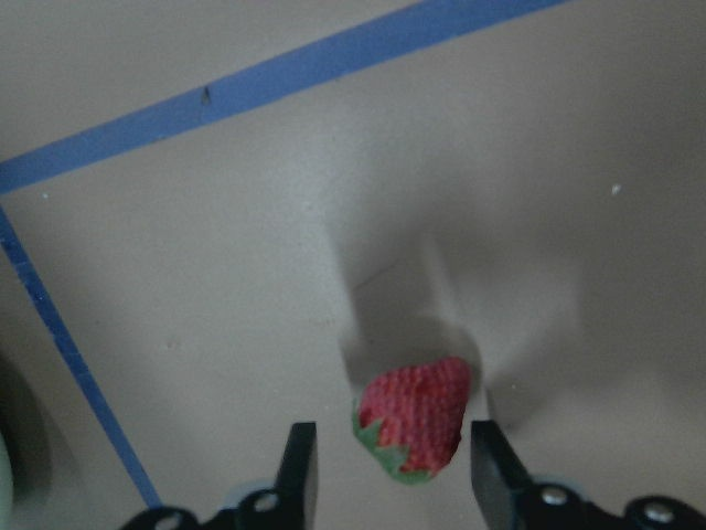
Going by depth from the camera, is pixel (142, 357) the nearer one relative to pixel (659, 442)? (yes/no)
No
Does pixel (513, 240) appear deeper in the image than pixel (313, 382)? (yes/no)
No
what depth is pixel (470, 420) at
~16.2 centimetres
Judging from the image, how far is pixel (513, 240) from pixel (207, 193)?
~9.0 centimetres
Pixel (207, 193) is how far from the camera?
~15.5 centimetres
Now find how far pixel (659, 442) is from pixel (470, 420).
~5.3 centimetres
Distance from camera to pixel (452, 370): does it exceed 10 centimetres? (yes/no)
Yes
